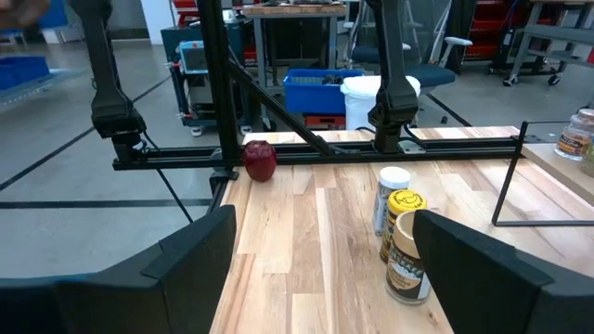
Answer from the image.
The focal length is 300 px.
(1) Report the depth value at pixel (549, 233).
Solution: It's roughly 0.49 m from the lens.
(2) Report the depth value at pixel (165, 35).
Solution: It's roughly 2.28 m from the lens.
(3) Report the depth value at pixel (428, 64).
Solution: It's roughly 2.81 m from the lens.
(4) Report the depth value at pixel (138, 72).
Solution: It's roughly 4.60 m from the lens.
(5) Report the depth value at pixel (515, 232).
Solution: It's roughly 0.49 m from the lens.
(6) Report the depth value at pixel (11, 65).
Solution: It's roughly 3.18 m from the lens.
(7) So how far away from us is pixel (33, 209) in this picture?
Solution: Close to 1.84 m.
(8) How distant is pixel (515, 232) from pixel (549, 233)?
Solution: The distance is about 0.05 m.
